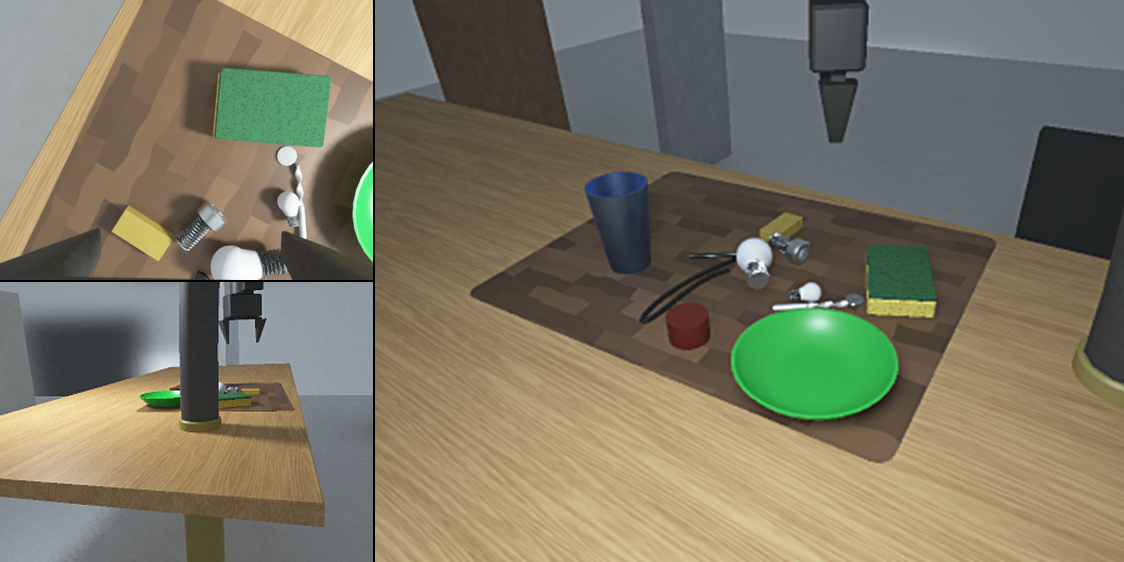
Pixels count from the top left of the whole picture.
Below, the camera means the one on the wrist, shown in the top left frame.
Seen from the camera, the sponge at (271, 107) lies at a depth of 27 centimeters.
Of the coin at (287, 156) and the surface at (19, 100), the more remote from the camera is the surface at (19, 100).
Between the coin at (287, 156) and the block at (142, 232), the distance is 18 centimeters.
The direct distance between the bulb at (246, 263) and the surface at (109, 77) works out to 24 centimeters.
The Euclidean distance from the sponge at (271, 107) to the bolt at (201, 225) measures 14 centimeters.
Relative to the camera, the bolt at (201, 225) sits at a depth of 28 centimeters.
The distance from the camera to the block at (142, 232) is 29 centimeters.
